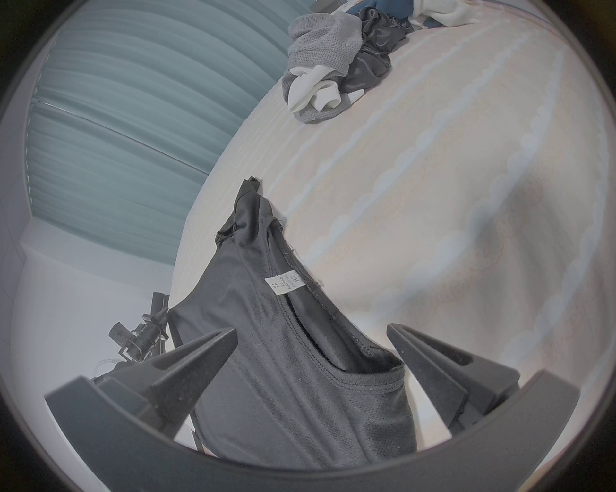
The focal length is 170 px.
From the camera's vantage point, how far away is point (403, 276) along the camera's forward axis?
101 mm

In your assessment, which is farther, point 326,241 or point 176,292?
point 176,292

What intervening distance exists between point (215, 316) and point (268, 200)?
21.1cm

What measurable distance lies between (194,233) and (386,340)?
82.9 centimetres

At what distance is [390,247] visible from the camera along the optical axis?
0.112 meters

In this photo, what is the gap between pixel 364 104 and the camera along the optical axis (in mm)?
170

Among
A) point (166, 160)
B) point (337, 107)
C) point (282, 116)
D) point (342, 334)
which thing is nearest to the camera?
point (342, 334)

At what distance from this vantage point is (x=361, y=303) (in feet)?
0.379

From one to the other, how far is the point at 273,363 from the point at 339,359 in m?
0.086

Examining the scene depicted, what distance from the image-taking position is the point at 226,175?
55.0cm

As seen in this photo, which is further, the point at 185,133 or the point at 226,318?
the point at 185,133

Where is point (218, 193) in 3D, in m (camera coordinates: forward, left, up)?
(0.540, 0.323, 0.189)

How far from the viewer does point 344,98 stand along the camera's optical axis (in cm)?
18.0

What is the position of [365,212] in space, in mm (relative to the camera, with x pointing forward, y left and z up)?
(134, -48, 28)

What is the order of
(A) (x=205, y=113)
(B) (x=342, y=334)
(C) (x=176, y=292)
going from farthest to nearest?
1. (A) (x=205, y=113)
2. (C) (x=176, y=292)
3. (B) (x=342, y=334)

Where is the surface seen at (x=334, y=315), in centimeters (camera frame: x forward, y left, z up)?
(12.4, -2.1, -5.4)

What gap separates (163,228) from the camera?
1.606 m

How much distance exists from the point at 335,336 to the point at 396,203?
111 mm

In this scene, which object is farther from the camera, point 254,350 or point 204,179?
point 204,179

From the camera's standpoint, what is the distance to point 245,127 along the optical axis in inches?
28.35

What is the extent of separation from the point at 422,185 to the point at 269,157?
0.294 meters

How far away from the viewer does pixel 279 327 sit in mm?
153

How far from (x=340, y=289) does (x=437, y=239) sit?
0.262 ft
